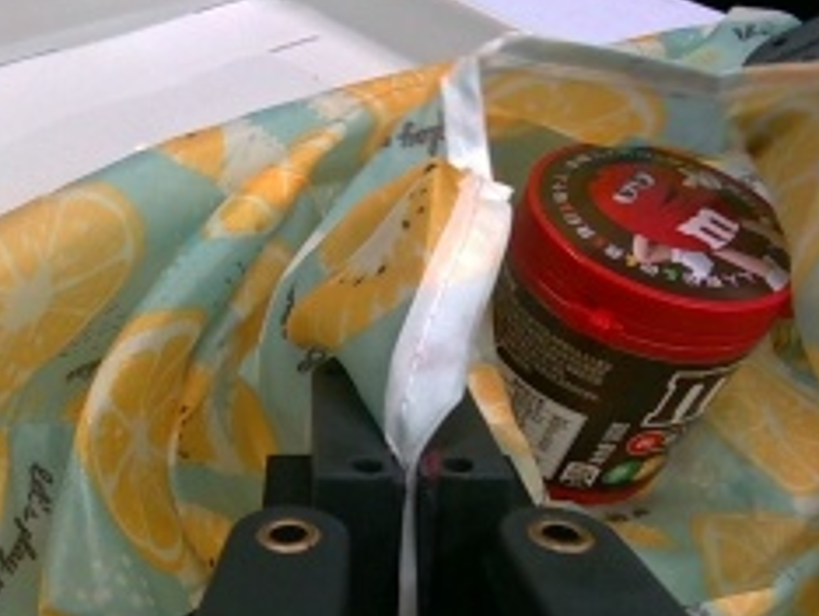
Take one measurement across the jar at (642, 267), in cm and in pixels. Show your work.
Real span ≈ 8.8 cm
Edges: (642, 148), (642, 488)
Apparent span = 488 − 148 = 340 px
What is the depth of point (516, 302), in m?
0.180
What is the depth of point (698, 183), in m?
0.185
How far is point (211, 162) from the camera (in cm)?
13.9
